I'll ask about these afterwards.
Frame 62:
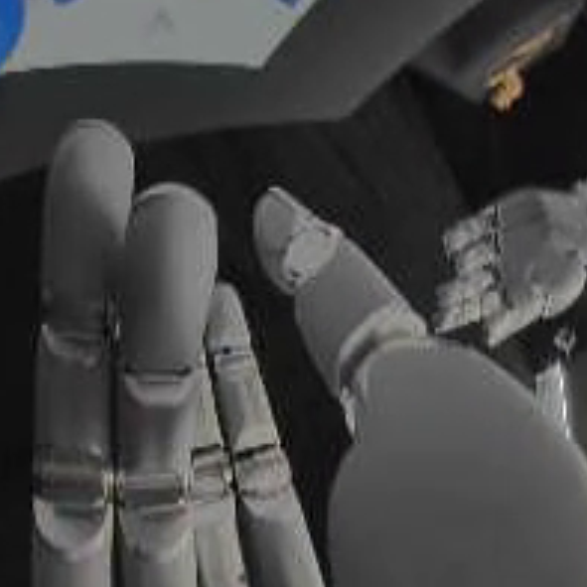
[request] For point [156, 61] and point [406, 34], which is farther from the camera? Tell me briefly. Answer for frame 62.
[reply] Looks like point [406, 34].
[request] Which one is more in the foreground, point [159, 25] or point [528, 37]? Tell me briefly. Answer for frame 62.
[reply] point [159, 25]
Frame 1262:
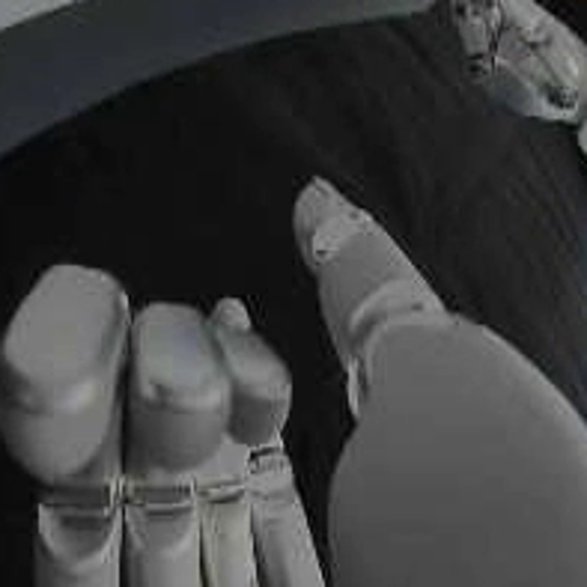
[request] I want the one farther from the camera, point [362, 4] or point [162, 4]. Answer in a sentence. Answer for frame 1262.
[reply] Point [362, 4], it's more distant.
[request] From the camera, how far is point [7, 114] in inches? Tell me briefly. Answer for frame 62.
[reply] Looks like 8.8 inches.
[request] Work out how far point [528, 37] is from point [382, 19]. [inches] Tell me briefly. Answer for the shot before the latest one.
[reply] Around 46.8 inches.
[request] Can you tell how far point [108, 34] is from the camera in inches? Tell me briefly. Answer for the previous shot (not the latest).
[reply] Estimated at 9.2 inches.
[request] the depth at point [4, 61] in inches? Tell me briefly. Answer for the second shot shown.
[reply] Somewhere near 7.7 inches.
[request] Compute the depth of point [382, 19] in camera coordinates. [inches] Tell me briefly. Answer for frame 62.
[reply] About 19.6 inches.
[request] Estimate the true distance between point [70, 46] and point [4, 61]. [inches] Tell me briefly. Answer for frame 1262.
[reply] About 1.9 inches, straight-line.
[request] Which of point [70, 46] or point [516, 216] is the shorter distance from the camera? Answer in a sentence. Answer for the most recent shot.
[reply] The closer one is point [70, 46].
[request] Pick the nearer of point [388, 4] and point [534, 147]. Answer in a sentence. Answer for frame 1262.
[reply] That would be point [388, 4].
